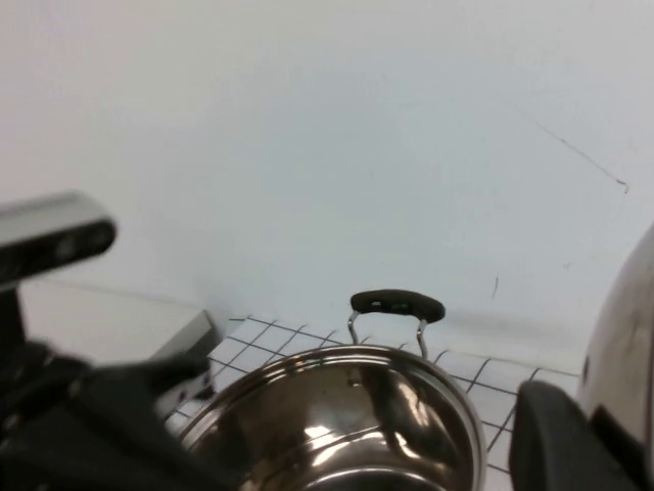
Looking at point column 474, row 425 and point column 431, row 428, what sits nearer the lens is point column 474, row 425.
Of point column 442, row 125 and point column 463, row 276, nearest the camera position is point column 442, row 125.
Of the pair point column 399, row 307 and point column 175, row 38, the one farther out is point column 175, row 38.
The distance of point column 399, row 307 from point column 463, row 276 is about 134 mm.
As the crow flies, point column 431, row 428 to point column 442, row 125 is 229 mm.
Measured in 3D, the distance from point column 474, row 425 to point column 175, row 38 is 432 mm.
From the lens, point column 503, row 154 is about 469 mm away.
